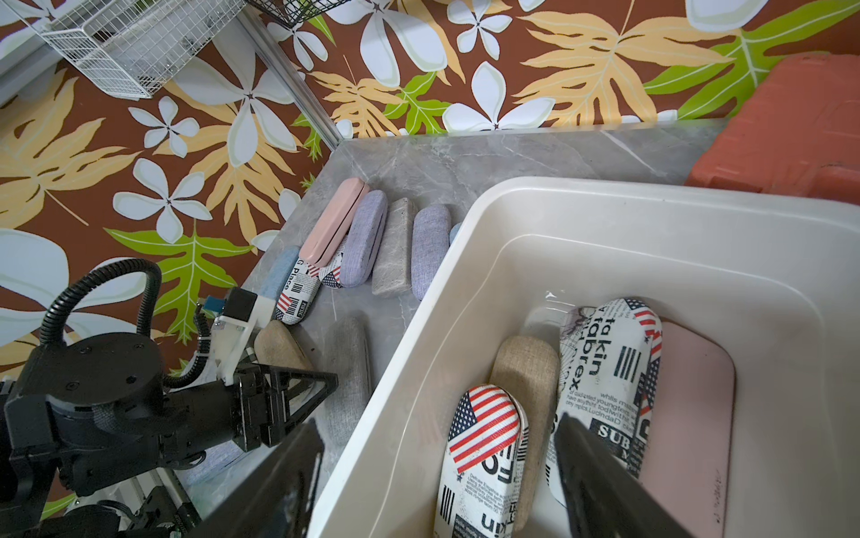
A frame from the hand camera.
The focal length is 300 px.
Reaching the storage box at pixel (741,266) means the fingers travel 19.7 cm to the right, 0.4 cm up and 11.0 cm forward.
The left/right displacement of the pink case at pixel (329,230) relative to the tool tip is 16.6 cm to the left.
The remaining forward travel before the fingers are even with the pink case at pixel (329,230) is 40.9 cm.
